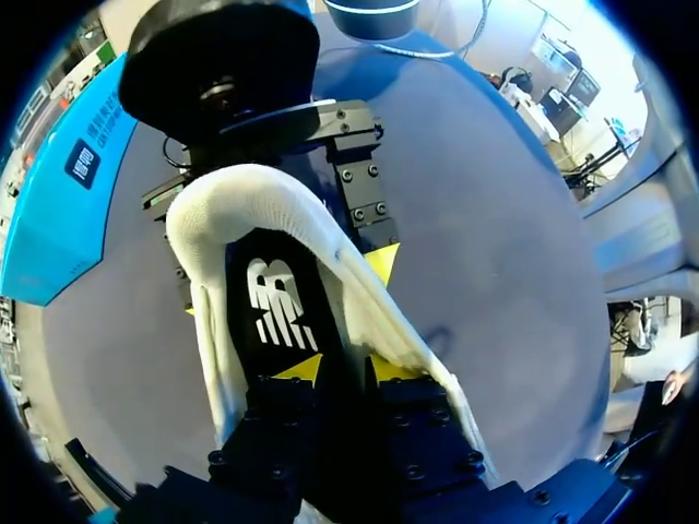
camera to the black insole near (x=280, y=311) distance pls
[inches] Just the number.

4.5

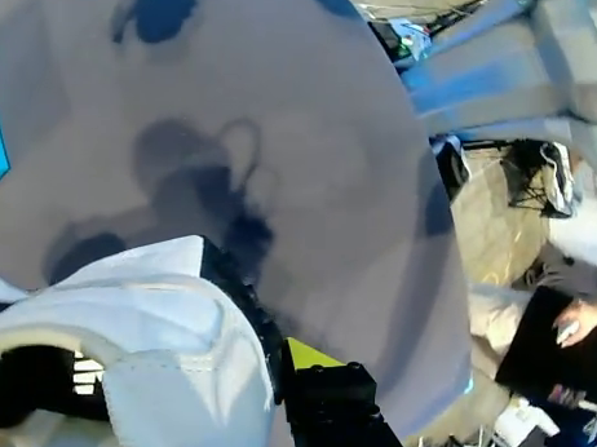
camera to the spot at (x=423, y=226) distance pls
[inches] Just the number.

17.8

